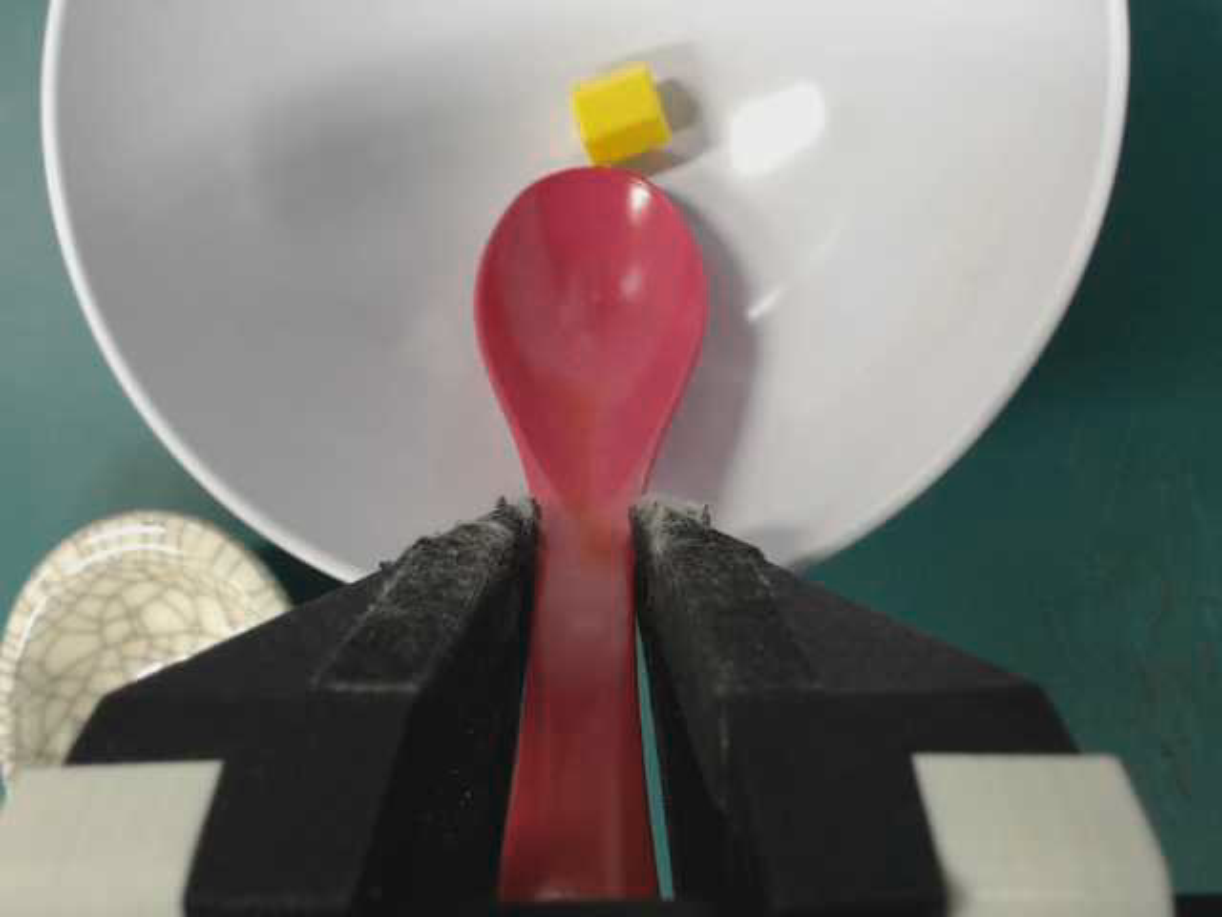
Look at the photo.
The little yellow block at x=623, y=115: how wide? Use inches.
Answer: 0.6 in
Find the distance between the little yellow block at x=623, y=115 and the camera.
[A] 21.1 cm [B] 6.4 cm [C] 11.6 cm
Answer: [A] 21.1 cm
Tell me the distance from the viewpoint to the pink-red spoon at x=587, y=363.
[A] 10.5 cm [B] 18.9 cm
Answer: [B] 18.9 cm
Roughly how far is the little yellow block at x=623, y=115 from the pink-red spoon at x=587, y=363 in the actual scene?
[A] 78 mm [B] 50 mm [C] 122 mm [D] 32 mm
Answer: [B] 50 mm
